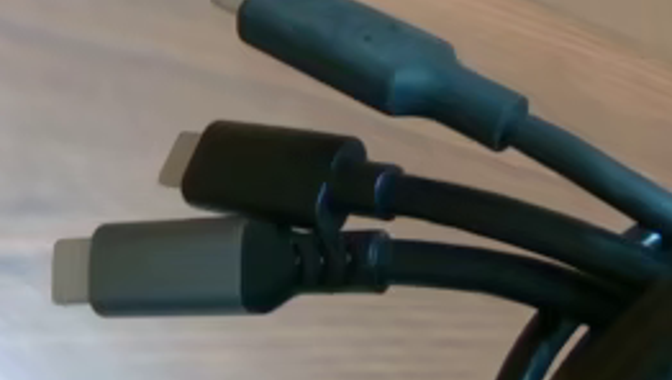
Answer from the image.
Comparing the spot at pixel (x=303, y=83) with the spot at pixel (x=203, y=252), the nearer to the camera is the spot at pixel (x=203, y=252).
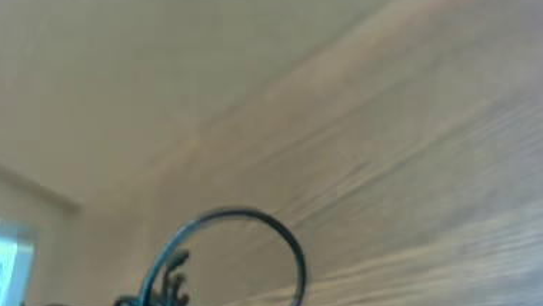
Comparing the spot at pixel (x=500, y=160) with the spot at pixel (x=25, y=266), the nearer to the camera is the spot at pixel (x=25, y=266).
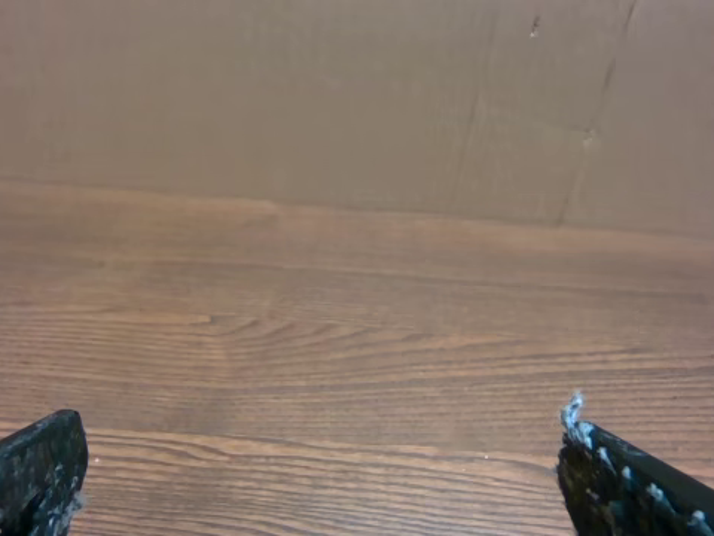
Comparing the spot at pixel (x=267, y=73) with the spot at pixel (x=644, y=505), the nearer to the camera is the spot at pixel (x=644, y=505).
